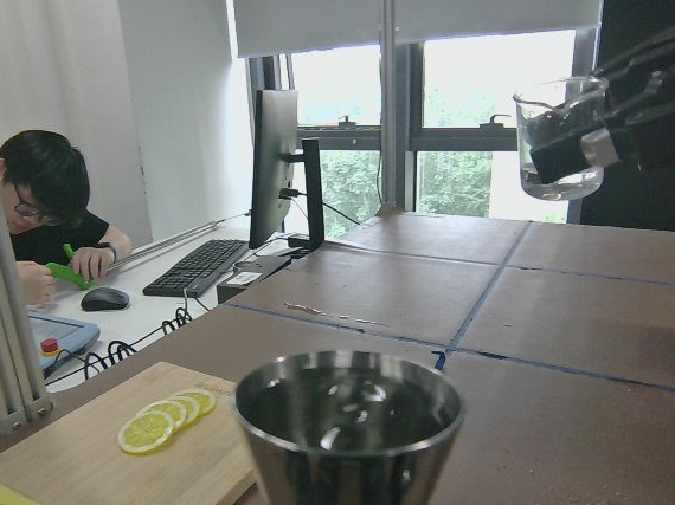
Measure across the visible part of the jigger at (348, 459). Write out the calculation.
Real size ~ 3.6 cm
Opposite edges: (254, 459), (444, 459)
Size in pixels = 444 - 254 = 190 px
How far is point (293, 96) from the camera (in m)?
1.344
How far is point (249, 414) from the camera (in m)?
0.129
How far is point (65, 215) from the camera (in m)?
1.346
